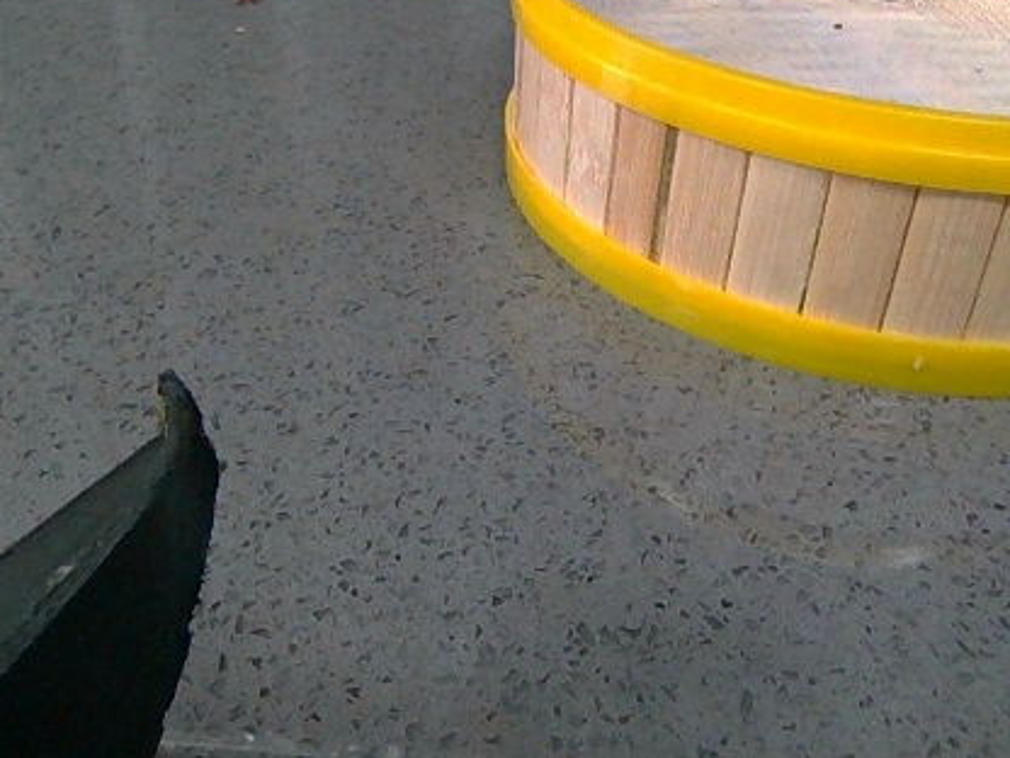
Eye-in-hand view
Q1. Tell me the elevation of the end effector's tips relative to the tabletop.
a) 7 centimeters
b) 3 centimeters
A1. a

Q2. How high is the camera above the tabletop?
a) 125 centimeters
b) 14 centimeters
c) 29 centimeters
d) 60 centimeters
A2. b

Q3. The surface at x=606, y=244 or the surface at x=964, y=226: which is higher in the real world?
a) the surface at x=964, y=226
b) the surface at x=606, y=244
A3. a

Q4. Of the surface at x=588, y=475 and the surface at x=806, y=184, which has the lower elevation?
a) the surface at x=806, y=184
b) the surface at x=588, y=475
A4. b

